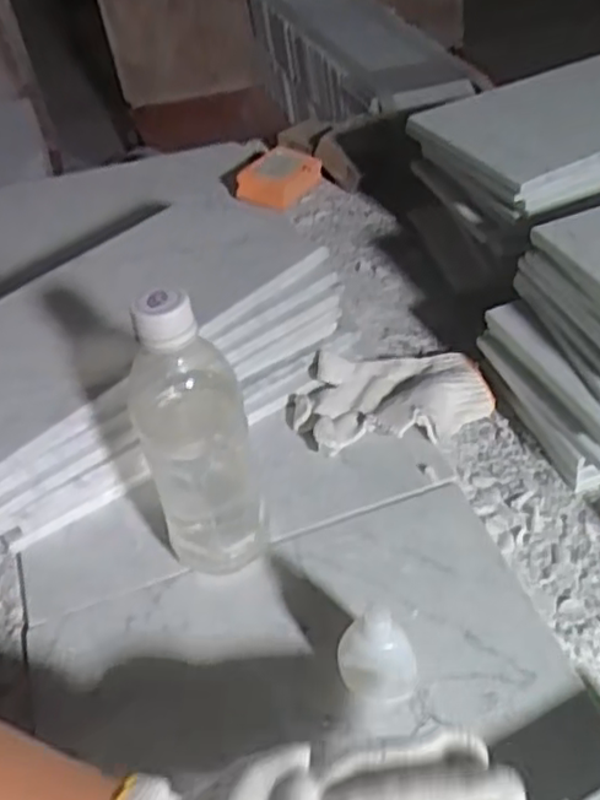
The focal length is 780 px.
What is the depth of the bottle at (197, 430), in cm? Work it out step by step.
Edge pixels: (149, 292), (237, 570)
Physical span ≈ 17.4 cm
Span in the image = √((237 - 149)² + (570 - 292)²) = 292 px
Distance = focal length × physical span / span in the image = 780 × 17.4 / 292 = 46.5 cm
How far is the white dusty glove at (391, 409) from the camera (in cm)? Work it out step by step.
Edge pixels: (287, 403), (495, 407)
Physical span ≈ 16.8 cm
Span in the image = √((495 - 287)² + (407 - 403)²) = 208 px
Distance = focal length × physical span / span in the image = 780 × 16.8 / 208 = 63.0 cm
